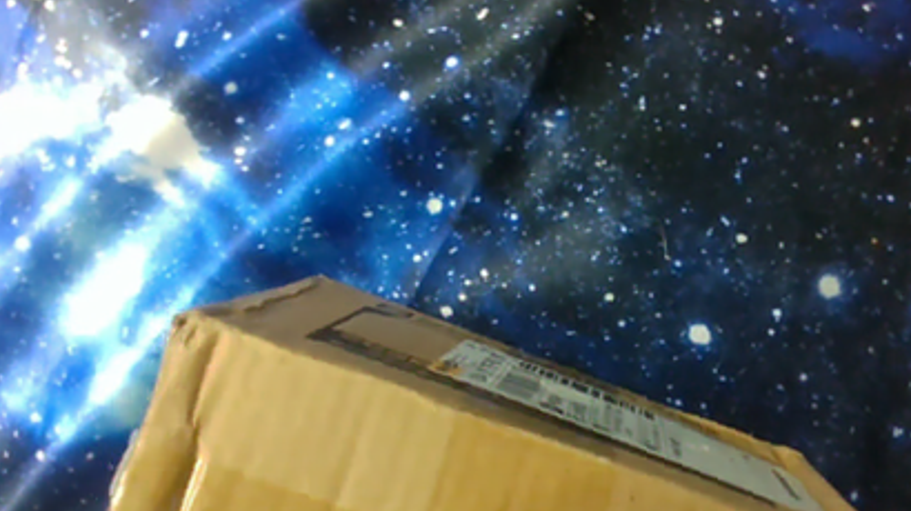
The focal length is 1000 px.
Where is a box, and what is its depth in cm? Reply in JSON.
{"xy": [361, 436], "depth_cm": 26.8}
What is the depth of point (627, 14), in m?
0.387
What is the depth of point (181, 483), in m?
0.270
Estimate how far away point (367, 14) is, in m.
0.395
